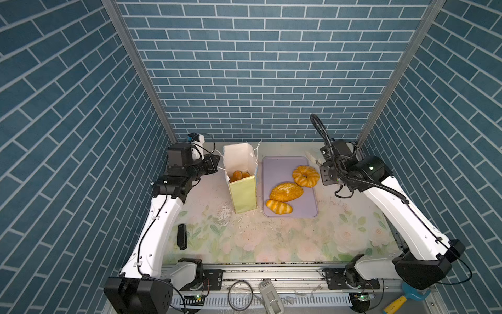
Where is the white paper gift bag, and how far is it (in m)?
(238, 157), 0.886 m
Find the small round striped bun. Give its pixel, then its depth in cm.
(239, 174), 98.2 cm
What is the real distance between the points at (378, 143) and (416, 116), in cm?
28.1
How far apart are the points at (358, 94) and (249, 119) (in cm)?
61.0
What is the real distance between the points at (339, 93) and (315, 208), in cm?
61.2
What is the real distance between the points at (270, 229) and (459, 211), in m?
0.684
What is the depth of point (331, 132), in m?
1.231
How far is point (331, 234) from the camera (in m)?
0.875
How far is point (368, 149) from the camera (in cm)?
120.5
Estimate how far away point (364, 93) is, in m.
1.021
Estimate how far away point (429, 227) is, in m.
0.412
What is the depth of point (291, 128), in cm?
120.0
